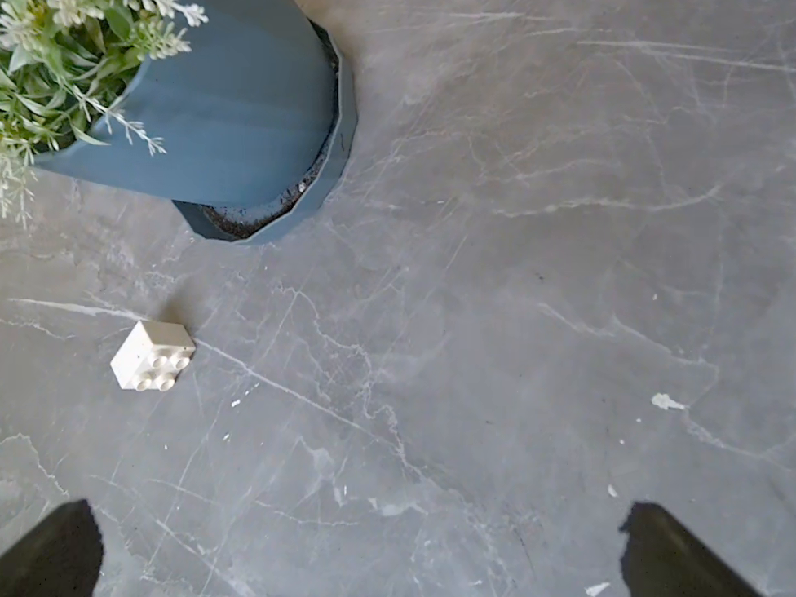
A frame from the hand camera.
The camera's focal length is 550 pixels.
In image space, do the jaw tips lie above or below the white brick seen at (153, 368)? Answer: below
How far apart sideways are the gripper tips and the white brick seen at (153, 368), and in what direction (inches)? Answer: 4.5 in to the left
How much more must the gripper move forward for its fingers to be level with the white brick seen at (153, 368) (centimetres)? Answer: 18.7 cm
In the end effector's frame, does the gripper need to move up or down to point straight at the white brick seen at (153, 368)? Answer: down
